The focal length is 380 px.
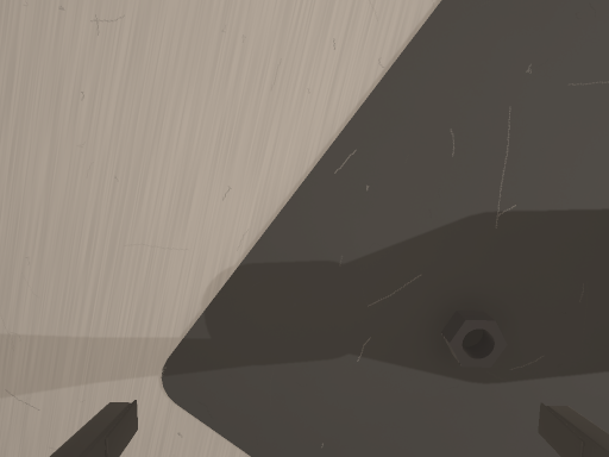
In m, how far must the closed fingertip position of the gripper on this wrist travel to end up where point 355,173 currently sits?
0.086

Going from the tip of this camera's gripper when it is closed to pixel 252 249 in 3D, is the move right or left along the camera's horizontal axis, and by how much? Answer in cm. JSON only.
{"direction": "left", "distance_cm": 3.0}

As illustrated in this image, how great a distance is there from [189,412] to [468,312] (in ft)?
0.411

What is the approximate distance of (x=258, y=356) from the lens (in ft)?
0.523

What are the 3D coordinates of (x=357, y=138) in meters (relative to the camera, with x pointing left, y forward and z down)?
(-0.020, 0.145, -0.035)

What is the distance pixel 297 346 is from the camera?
6.24 inches

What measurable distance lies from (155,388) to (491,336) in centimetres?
14.2

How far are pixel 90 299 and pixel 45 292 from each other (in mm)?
19

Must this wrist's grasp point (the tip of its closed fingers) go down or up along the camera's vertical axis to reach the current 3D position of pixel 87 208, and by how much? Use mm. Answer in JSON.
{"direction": "up", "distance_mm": 59}

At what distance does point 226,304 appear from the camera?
0.156 metres

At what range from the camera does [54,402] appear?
6.56 inches

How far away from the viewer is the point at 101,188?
15.2 centimetres

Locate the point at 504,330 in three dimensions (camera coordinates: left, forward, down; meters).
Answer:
(-0.082, 0.155, 0.042)

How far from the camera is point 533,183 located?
0.479 feet

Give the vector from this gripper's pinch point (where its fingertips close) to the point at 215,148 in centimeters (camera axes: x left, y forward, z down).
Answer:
(4.4, 4.5, -8.3)

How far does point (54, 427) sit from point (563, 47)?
26.0 centimetres

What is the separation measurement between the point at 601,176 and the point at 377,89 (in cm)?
9.2

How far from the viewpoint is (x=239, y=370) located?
16.1 cm

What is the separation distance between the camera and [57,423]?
168 mm

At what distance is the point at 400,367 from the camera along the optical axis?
0.159 m

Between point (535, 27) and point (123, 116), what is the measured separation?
158 mm

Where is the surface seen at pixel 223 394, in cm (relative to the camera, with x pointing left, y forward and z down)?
(3.5, 16.3, 7.1)
